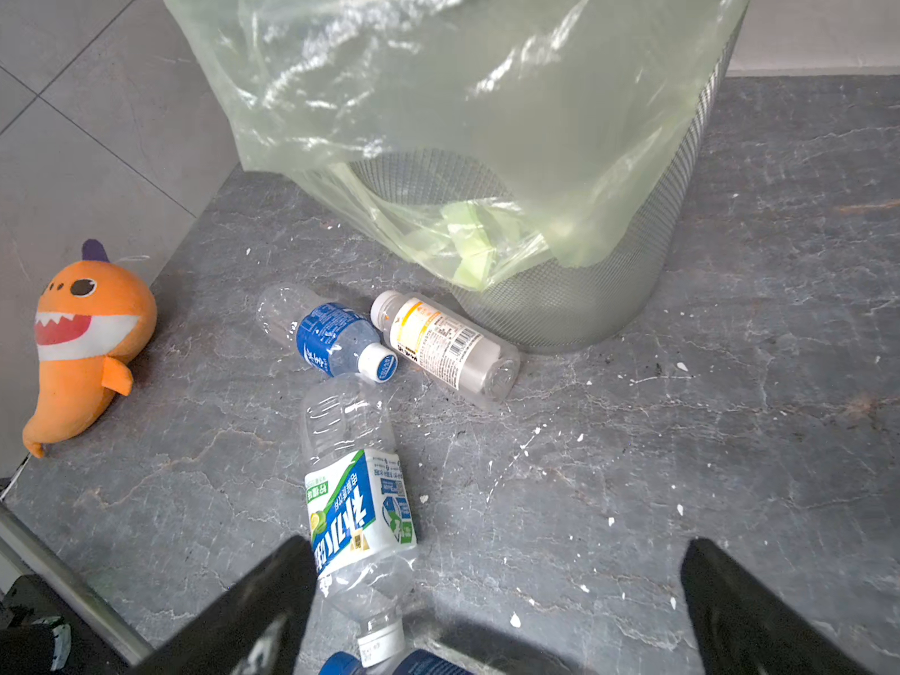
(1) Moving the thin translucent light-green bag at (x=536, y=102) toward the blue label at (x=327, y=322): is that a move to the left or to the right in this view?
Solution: Left
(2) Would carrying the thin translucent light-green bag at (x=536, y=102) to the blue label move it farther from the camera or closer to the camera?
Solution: Farther
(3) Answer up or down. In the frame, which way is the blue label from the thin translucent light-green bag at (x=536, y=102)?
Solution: Down
